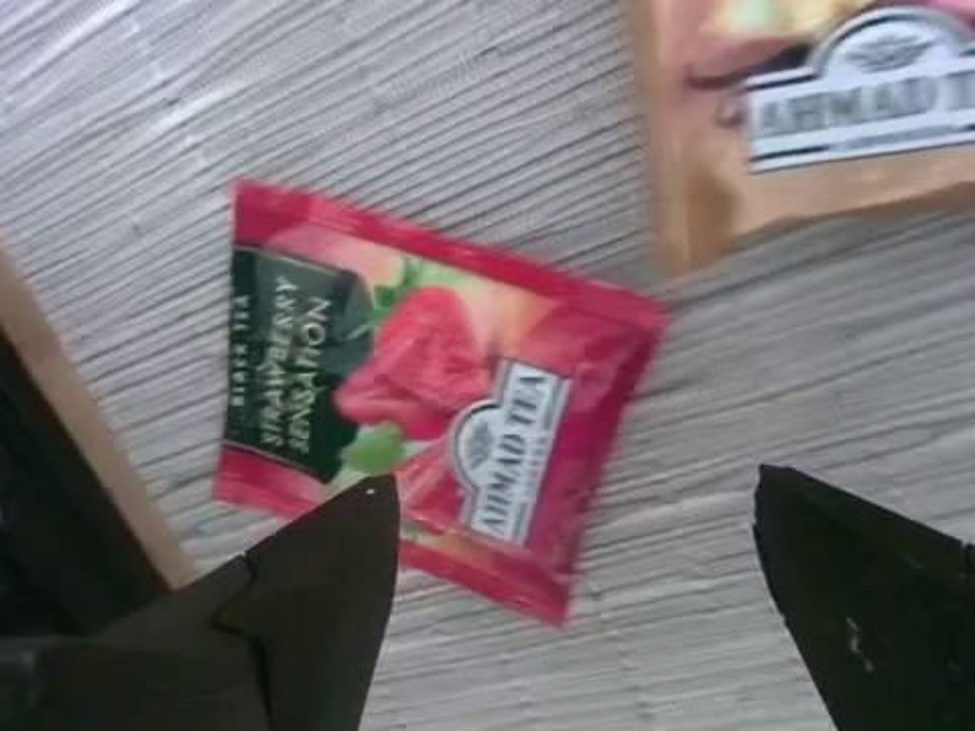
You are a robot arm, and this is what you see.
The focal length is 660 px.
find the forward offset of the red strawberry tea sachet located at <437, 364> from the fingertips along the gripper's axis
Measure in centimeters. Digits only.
1.2

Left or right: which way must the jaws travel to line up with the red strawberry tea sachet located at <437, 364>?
left

